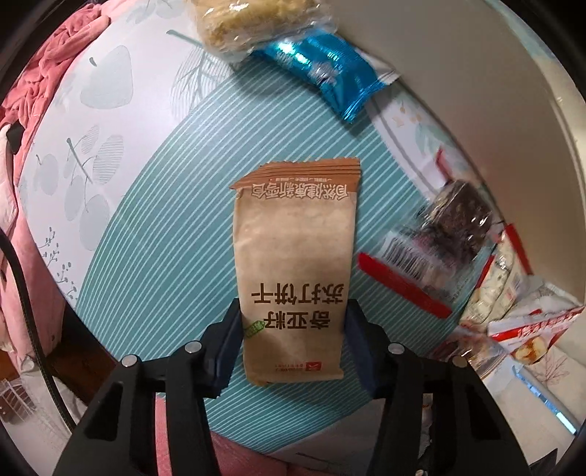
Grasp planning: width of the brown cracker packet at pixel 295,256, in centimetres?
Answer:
roughly 5.3 centimetres
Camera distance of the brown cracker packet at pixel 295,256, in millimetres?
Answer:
I'd estimate 99 millimetres.
